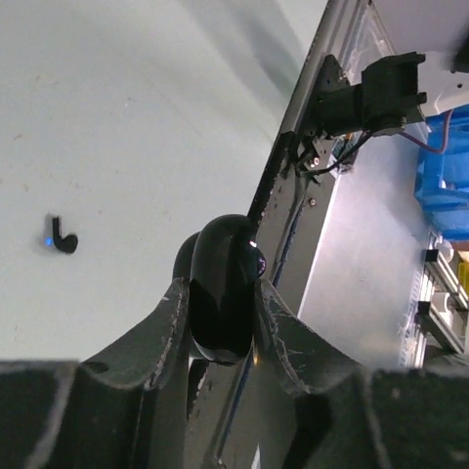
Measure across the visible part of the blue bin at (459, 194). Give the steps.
Physical span ≈ 23.6 cm
Edge pixels: (456, 241), (461, 132)
Apparent span = √((461 − 456)² + (241 − 132)²) = 109 px
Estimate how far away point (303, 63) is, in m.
0.59
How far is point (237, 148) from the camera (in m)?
0.48
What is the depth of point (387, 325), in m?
0.75
